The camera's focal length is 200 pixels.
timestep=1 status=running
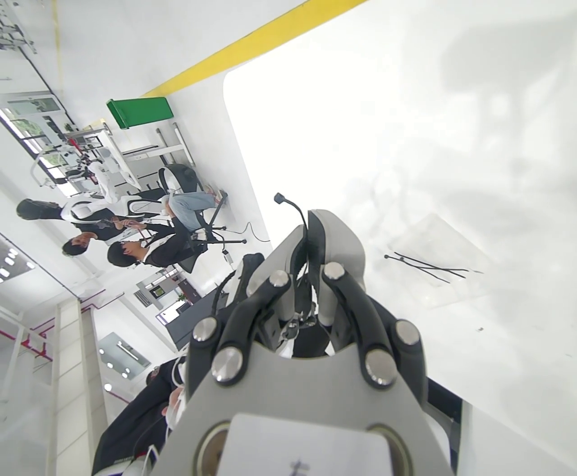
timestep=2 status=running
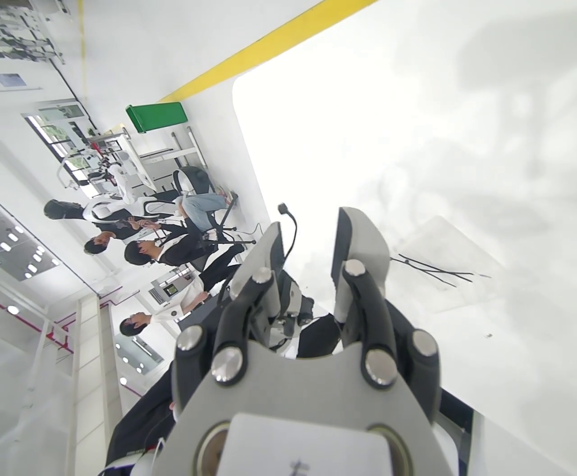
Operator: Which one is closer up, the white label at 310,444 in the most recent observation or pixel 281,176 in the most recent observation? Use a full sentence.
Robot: Comparing the white label at 310,444 in the most recent observation with pixel 281,176 in the most recent observation, the nearer to the camera is the white label at 310,444 in the most recent observation.
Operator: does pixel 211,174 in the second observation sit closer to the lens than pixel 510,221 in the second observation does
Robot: No.
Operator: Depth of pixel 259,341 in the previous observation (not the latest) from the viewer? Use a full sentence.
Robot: The depth of pixel 259,341 in the previous observation (not the latest) is 2.9 in.
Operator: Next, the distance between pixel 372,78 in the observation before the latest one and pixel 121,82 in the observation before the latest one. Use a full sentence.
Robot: Measured in 3D, the distance from pixel 372,78 in the observation before the latest one to pixel 121,82 in the observation before the latest one is 153.3 in.
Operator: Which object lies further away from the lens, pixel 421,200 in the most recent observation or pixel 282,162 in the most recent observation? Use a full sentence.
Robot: Measured from the camera, the farther of pixel 421,200 in the most recent observation and pixel 282,162 in the most recent observation is pixel 282,162 in the most recent observation.
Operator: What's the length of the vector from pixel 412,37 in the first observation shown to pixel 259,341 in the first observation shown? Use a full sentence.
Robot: Pixel 412,37 in the first observation shown and pixel 259,341 in the first observation shown are 10.3 in apart.
